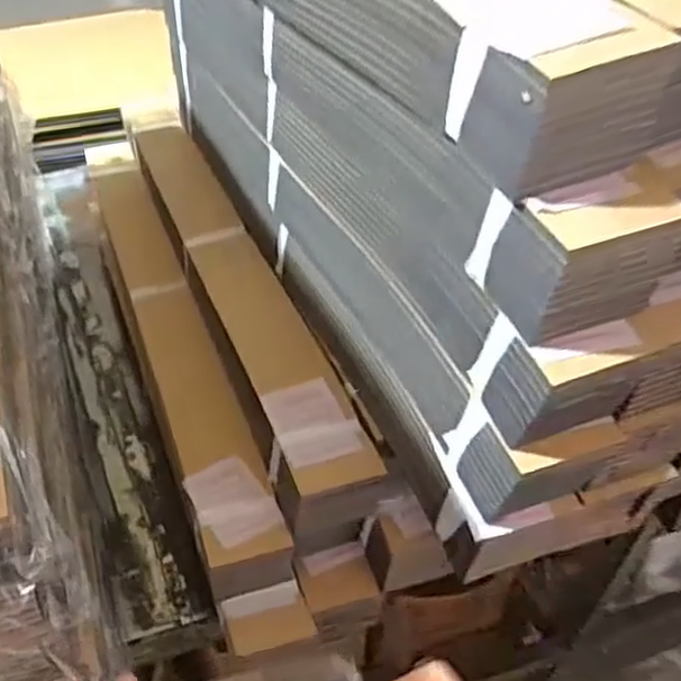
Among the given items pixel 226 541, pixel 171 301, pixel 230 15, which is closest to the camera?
pixel 226 541

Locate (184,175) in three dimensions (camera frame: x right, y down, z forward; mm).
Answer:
(-263, -260, 1223)

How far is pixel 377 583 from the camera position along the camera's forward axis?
2.770 feet

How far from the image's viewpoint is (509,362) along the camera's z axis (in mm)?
575

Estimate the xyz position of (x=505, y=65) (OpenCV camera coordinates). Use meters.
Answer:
(0.090, -0.160, 0.502)

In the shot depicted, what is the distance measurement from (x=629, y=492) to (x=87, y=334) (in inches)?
35.35

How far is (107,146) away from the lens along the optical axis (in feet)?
4.663

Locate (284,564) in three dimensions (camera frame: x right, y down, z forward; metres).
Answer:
(-0.068, 0.259, 0.829)

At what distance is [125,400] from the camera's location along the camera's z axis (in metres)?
1.139

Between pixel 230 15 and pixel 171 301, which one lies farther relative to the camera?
pixel 171 301

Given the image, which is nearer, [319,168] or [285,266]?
[319,168]

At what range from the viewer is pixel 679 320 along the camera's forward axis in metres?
0.595

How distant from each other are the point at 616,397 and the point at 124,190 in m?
1.060

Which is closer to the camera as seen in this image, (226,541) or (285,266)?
(226,541)

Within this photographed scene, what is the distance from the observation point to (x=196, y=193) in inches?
46.40

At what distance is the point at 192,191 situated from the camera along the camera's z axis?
3.886 feet

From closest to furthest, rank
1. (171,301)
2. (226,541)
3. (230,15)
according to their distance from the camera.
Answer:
(226,541) → (230,15) → (171,301)

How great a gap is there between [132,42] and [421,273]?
984mm

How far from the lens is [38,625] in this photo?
48.5 centimetres

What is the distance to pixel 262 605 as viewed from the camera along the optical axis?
79.7 centimetres

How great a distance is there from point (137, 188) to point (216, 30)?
46.9cm

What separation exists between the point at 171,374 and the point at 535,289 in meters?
0.534

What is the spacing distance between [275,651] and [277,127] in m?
0.592
